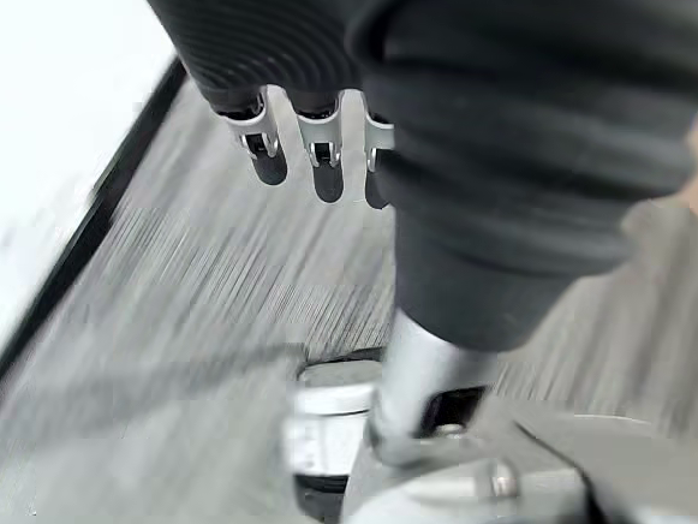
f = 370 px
(1) Tell me the distance from the viewpoint to the spot at (393, 379). [centimetres] Roughly is fine. Don't use digits.
Solution: eight centimetres
(2) Distance of the spot at (99, 383) from the lens? [centimetres] Roughly is fine. Don't use digits.
Solution: fifty-four centimetres
(3) Find the distance between the spot at (449, 101) and the spot at (99, 383). [centimetres] Roughly is fine. Don't use digits.
Solution: sixty-five centimetres
(4) the depth at the spot at (257, 165)? [centimetres] Roughly is fine. Don't use digits.
Solution: eighteen centimetres
(5) Report the depth value at the spot at (382, 210). [centimetres] Roughly is fine. Don't use digits.
Solution: sixty centimetres
